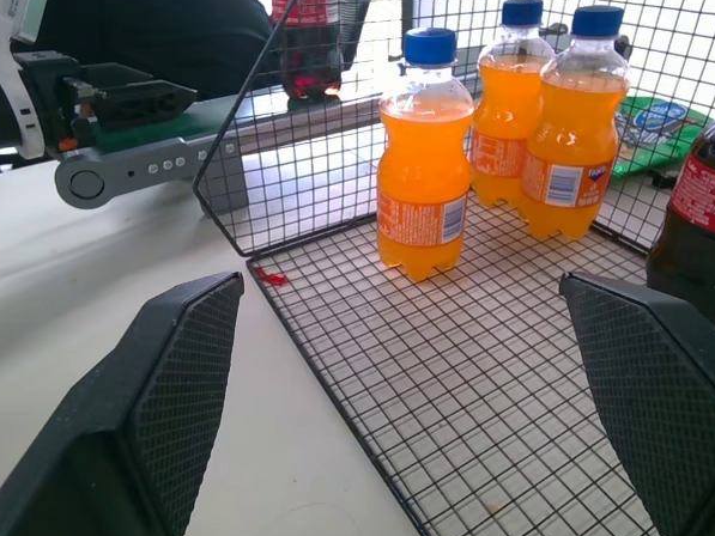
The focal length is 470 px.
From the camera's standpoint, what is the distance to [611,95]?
1.013 feet

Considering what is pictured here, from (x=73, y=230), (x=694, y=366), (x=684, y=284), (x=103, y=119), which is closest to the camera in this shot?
(x=694, y=366)

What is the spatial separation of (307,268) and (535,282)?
0.540 ft

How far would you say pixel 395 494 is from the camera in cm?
21.4

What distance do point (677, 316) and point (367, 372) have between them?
21.2cm

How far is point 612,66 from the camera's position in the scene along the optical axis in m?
0.304

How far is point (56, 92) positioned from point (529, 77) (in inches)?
13.29

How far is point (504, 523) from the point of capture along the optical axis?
201 millimetres

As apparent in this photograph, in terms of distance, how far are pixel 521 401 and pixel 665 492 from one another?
190 mm

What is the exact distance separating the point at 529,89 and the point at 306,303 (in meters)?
0.232

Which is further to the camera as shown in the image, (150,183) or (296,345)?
(150,183)

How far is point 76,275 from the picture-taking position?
0.366 meters

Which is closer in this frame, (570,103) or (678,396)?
(678,396)

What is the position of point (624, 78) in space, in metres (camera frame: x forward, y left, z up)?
(0.308, -0.177, 0.126)

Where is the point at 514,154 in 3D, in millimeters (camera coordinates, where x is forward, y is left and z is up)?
(375, -125, 91)

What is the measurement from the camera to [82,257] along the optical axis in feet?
1.267

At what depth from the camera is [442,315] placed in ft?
1.012

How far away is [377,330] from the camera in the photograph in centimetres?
30.1

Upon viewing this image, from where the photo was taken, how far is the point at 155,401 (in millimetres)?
62

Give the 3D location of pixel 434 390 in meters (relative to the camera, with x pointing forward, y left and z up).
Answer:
(0.260, -0.042, -0.067)

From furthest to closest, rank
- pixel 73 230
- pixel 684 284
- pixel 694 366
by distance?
pixel 73 230
pixel 684 284
pixel 694 366

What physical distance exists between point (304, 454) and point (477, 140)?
0.913 ft

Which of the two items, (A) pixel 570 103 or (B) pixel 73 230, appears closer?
(A) pixel 570 103
